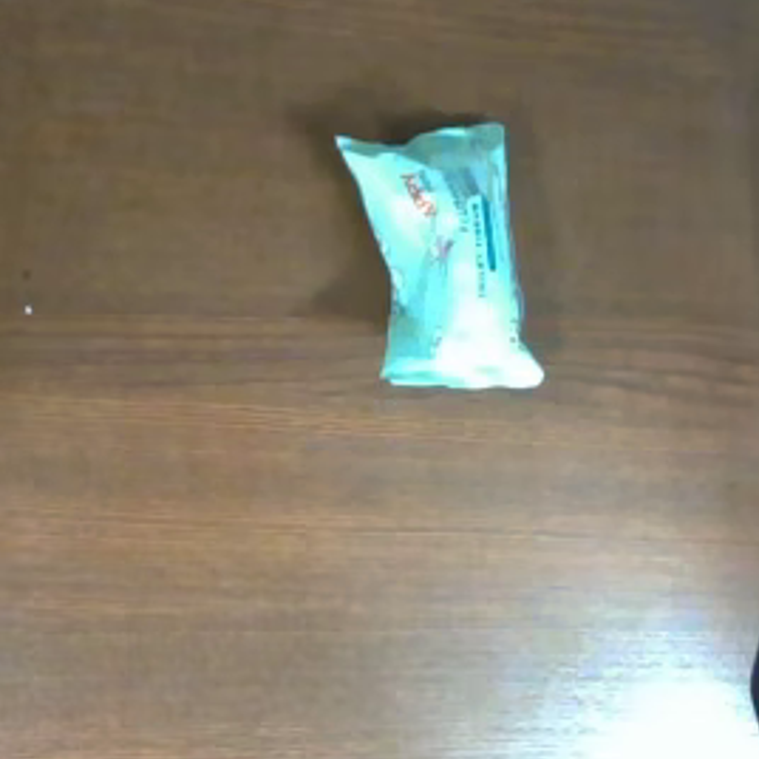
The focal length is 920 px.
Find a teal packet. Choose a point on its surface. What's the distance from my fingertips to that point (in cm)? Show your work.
Where the fingertips would meet: pixel (301, 653), depth ≈ 9.5 cm
Teal packet: pixel (434, 179), depth ≈ 39.9 cm
Ahead = object depth - fingertip depth = 39.9 - 9.5 = 30.4 cm
Right of the fingertips ≈ 5.4 cm
Down from the fingertips ≈ -9.8 cm
Distance = sqrt(ahead^2 + right^2 + down^2) = sqrt(30.4^2 + 5.4^2 + (-9.8)^2) = 32.4 cm
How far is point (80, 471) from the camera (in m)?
0.415
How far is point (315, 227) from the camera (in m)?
0.434
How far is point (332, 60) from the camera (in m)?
0.438
